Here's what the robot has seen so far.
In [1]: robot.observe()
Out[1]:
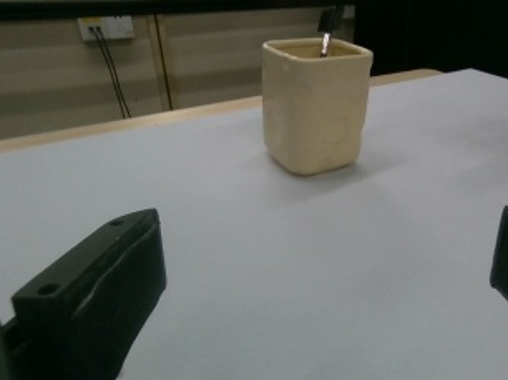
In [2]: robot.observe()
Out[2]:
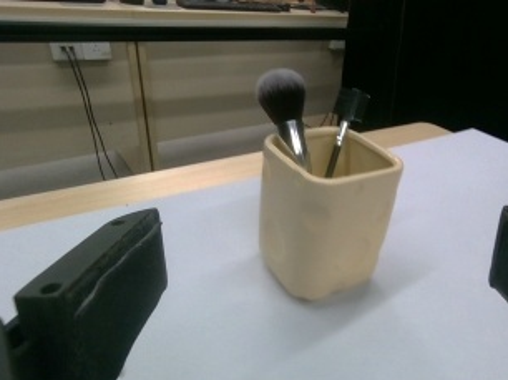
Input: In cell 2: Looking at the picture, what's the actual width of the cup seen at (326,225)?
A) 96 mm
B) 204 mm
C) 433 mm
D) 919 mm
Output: A)
